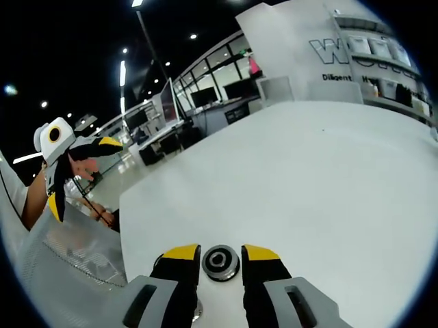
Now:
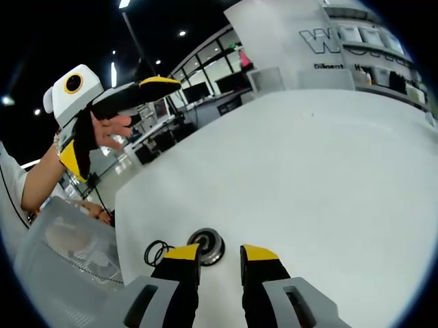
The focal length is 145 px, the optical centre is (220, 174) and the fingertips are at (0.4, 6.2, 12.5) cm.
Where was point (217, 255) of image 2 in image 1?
[232, 272]
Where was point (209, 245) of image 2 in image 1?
[226, 263]
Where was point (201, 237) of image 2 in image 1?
[217, 254]
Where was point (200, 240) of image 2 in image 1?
[217, 258]
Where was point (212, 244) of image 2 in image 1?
[228, 262]
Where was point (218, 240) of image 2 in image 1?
[234, 257]
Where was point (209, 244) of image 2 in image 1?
[226, 262]
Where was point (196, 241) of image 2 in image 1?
[212, 257]
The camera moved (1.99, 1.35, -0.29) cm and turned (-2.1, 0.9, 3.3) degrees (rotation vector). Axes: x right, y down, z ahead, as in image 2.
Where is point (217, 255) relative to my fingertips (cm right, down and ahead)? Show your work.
Match in image 1: (232, 272)
Lens distortion: too large to triangulate
Estimated depth ≈ 13.7 cm
Right of the camera ≈ -0.4 cm
Down from the camera ≈ 8.7 cm
From the fingertips = (right, down, depth) − fingertips = (-0.4, 8.7, 13.7) − (0.4, 6.2, 12.5) = (-0.8, 2.5, 1.2) cm
If I closed now, would that point be between the fingertips? no
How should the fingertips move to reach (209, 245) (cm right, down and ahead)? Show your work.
Match in image 1: (226, 263)
Lens distortion: too large to triangulate
Estimated depth ≈ 14.0 cm
Right of the camera ≈ -1.1 cm
Down from the camera ≈ 7.5 cm
From the fingertips = (right, down, depth) − fingertips = (-1.1, 7.5, 14.0) − (0.4, 6.2, 12.5) = (-1.5, 1.3, 1.5) cm
If I closed now, would that point be between the fingertips? maybe
